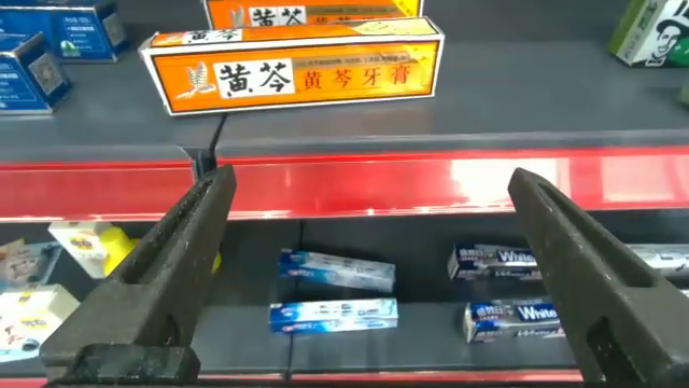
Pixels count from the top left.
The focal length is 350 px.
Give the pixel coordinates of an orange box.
(296, 70)
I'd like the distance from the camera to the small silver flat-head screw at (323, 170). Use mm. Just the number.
not found
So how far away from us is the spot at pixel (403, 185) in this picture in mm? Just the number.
234
